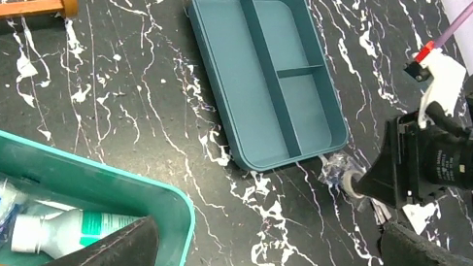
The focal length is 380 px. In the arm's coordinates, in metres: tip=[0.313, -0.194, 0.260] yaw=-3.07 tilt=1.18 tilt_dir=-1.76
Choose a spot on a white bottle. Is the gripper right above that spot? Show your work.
White bottle: at (59, 235)
Where the gripper would land: (132, 250)
Error right in the picture ≈ -0.063 m
Error up in the picture ≈ 0.007 m
Picture right, in the arm's axes = (cos(yaw), sin(yaw)) = (cos(-3.07), sin(-3.07)) = (-0.997, -0.072)
Picture up, in the arm's axes = (-sin(yaw), cos(yaw)) = (0.072, -0.997)
Move = error right * picture right + error up * picture up = -0.063 * (-0.997, -0.072) + 0.007 * (0.072, -0.997) = (0.063, -0.002) m
Target = tip + move = (0.313, -0.194) + (0.063, -0.002) = (0.376, -0.196) m
Distance to move = sqrt(0.063^2 + (-0.002)^2) = 0.063 m
Lined up (within 0.02 m)? 0.063 >= 0.02, so no
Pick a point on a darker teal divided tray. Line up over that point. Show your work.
Darker teal divided tray: at (271, 82)
Where the gripper would land: (132, 250)
Error right in the picture ≈ 0.138 m
Error up in the picture ≈ 0.199 m
Picture right, in the arm's axes = (cos(yaw), sin(yaw)) = (cos(-3.07), sin(-3.07)) = (-0.997, -0.072)
Picture up, in the arm's axes = (-sin(yaw), cos(yaw)) = (0.072, -0.997)
Move = error right * picture right + error up * picture up = 0.138 * (-0.997, -0.072) + 0.199 * (0.072, -0.997) = (-0.123, -0.208) m
Target = tip + move = (0.313, -0.194) + (-0.123, -0.208) = (0.190, -0.402) m
Distance to move = sqrt((-0.123)^2 + (-0.208)^2) = 0.242 m
Lined up before the move (within 0.02 m)? 0.242 >= 0.02, so no
